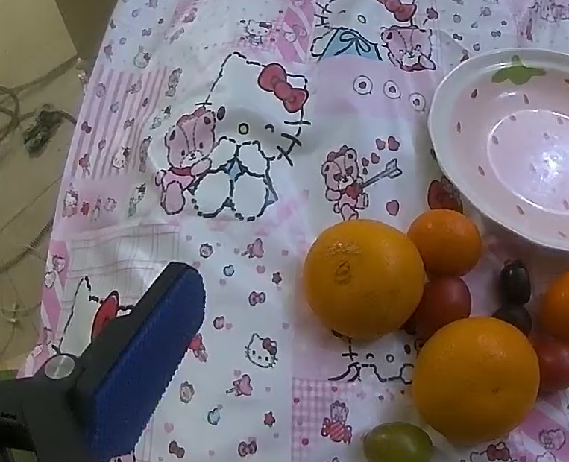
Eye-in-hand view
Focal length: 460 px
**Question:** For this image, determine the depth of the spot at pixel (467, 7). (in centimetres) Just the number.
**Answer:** 35.9

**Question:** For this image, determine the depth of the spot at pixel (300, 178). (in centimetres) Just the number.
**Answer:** 29.7

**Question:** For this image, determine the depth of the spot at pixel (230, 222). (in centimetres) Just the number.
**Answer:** 27.7

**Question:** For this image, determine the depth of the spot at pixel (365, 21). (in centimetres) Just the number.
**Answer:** 36.3

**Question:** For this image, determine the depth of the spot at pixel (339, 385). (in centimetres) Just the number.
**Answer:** 22.9

